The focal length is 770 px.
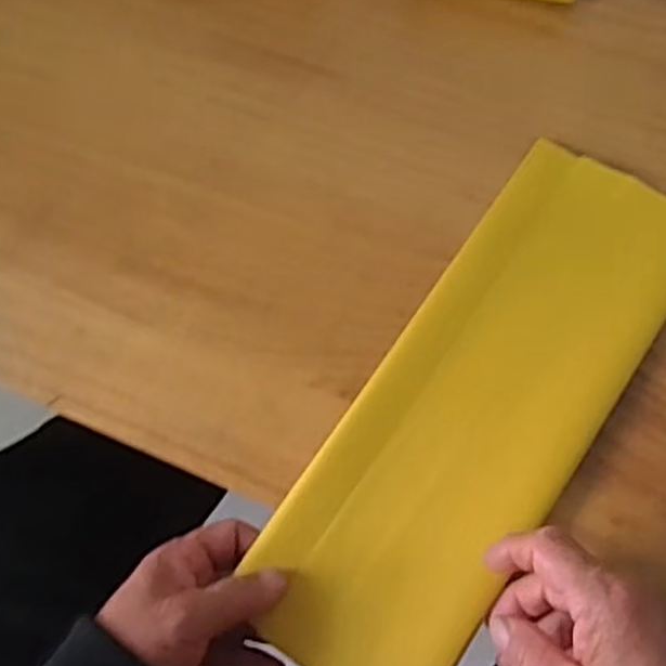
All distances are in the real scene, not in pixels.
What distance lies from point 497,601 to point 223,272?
0.24 metres

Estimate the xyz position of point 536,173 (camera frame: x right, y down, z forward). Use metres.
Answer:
(0.124, -0.097, 0.453)

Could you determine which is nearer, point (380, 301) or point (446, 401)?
point (446, 401)

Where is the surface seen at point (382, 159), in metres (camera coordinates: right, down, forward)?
(0.032, -0.112, 0.490)

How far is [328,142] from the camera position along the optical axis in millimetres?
496

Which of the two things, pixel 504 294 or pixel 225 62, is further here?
pixel 225 62

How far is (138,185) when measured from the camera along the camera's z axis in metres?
0.51

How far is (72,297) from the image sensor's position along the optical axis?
483 millimetres

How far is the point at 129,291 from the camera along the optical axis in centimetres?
48.1

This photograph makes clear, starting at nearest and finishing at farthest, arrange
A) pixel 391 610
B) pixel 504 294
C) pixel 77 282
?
pixel 391 610 → pixel 504 294 → pixel 77 282

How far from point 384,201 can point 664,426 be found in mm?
211

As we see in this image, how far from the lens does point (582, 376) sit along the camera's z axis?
0.41 metres

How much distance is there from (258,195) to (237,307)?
0.07 metres

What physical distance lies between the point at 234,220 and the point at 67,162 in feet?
0.40

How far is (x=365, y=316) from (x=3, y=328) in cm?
21.1

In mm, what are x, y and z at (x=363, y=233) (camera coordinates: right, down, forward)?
(19, -62, 474)

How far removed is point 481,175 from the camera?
47.9 cm

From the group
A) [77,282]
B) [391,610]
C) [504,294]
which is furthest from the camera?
[77,282]

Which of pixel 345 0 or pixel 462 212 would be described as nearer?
pixel 462 212

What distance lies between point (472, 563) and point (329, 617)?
0.247 ft

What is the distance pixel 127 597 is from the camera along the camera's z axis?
1.262 feet

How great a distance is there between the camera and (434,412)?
1.354 feet

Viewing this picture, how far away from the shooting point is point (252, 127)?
0.51 meters
